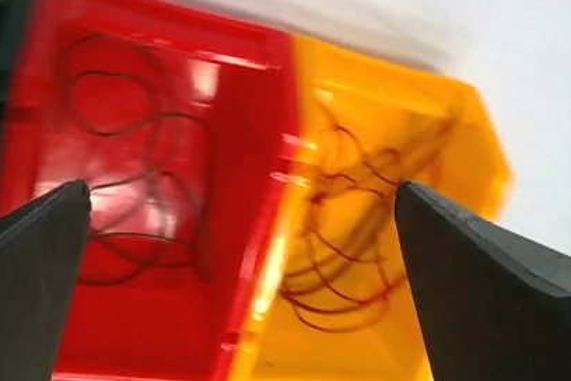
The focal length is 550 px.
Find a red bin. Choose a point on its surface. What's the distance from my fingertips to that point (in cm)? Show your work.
Where the fingertips would meet: pixel (241, 192), depth ≈ 14.9 cm
Red bin: pixel (154, 100), depth ≈ 28.9 cm
Ahead = object depth - fingertip depth = 28.9 - 14.9 = 14.0 cm
Right of the fingertips ≈ -4.7 cm
Down from the fingertips ≈ -3.2 cm
Distance = sqrt(ahead^2 + right^2 + down^2) = sqrt(14.0^2 + (-4.7)^2 + (-3.2)^2) = 15.1 cm
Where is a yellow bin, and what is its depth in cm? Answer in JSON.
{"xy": [332, 327], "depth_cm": 32.4}
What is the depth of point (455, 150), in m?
0.305
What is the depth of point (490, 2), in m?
0.332
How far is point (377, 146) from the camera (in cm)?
33.6
